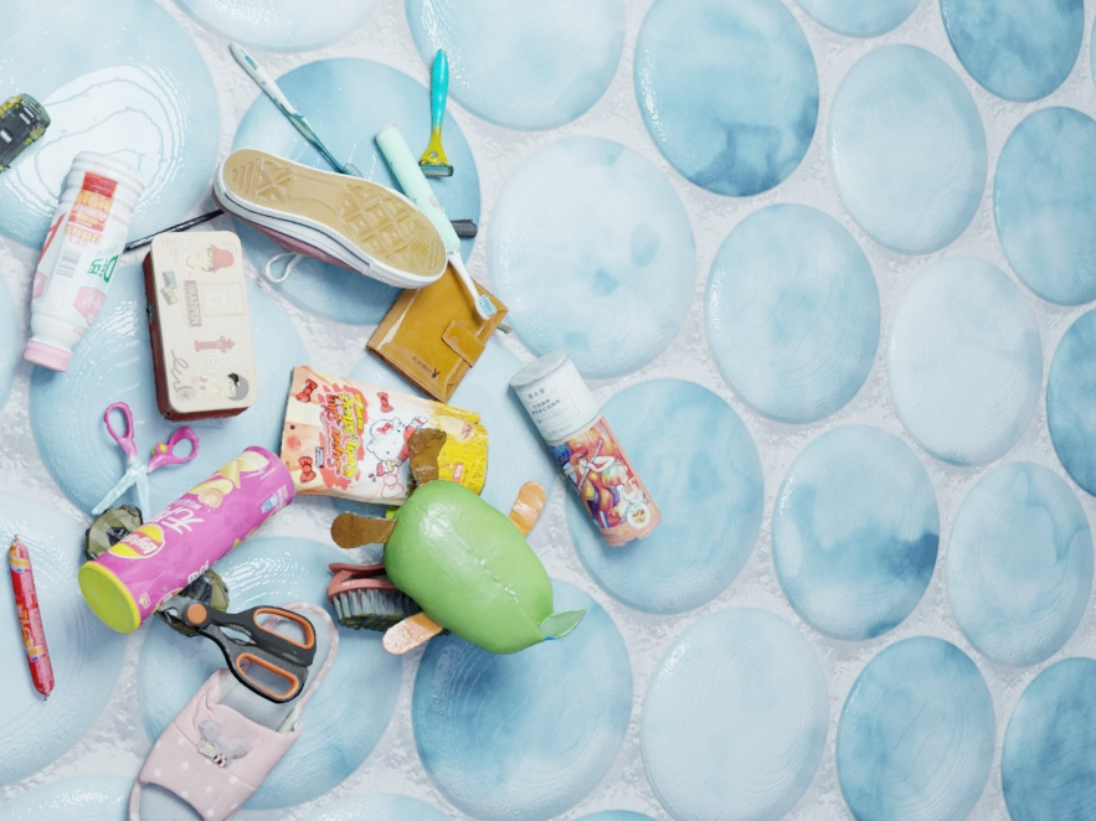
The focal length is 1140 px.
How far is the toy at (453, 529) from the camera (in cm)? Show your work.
Edges: (337, 610), (583, 612)
True span across the view ≈ 23.9 cm
Apparent span = √((583 − 337)² + (612 − 610)²) = 246 px
Distance = focal length × true span / apparent span = 1140 × 23.9 / 246 = 110.8 cm
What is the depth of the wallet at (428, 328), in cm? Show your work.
Edges: (485, 285), (414, 386)
True span across the view ≈ 12.9 cm
Apparent span = √((485 − 414)² + (386 − 285)²) = 123 px
Distance = focal length × true span / apparent span = 1140 × 12.9 / 123 = 119.6 cm
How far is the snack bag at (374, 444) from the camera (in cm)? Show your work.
Edges: (282, 427), (487, 456)
True span across the view ≈ 20.7 cm
Apparent span = √((487 − 282)² + (456 − 427)²) = 207 px
Distance = focal length × true span / apparent span = 1140 × 20.7 / 207 = 114.0 cm
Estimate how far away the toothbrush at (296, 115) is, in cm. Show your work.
Edges: (229, 44), (350, 175)
True span across the view ≈ 17.9 cm
Apparent span = √((350 − 229)² + (175 − 44)²) = 178 px
Distance = focal length × true span / apparent span = 1140 × 17.9 / 178 = 114.6 cm
